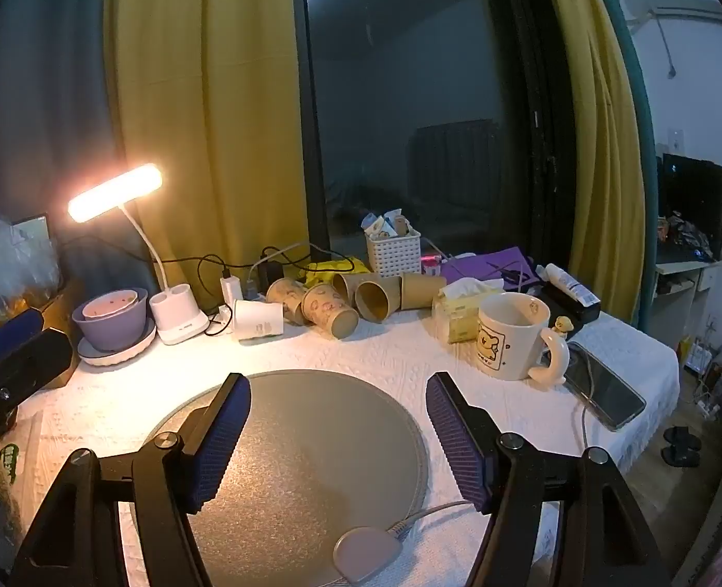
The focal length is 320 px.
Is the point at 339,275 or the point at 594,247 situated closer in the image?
the point at 339,275

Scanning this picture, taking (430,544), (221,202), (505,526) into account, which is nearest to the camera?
(505,526)

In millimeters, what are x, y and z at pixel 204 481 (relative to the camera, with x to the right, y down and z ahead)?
(-39, 49, 65)

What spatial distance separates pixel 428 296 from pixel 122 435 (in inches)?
21.01

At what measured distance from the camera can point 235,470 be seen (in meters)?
0.276

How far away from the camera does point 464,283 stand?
49.8 centimetres

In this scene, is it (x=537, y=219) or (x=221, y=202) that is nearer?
(x=221, y=202)

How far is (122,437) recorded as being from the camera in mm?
297

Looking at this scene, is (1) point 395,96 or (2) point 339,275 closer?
(2) point 339,275

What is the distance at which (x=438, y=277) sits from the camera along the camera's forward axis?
0.579 m

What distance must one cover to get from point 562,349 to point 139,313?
0.663 metres

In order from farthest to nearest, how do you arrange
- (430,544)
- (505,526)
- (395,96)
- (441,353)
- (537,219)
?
1. (537,219)
2. (395,96)
3. (441,353)
4. (430,544)
5. (505,526)

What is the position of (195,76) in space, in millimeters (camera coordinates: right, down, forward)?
(-306, -415, 444)

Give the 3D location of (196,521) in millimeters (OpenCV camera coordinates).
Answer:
(-149, 214, 213)

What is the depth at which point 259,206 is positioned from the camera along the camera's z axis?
1.957 ft

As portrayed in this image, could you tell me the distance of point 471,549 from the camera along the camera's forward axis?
0.190 m

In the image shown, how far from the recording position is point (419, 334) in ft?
1.668

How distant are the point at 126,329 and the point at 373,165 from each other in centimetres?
72.9

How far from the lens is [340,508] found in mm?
239

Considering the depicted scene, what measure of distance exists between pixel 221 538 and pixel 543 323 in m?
0.413

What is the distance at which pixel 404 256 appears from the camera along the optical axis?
64.3 centimetres

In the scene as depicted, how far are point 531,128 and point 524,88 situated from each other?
6.31 inches

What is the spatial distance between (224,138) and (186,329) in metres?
0.368
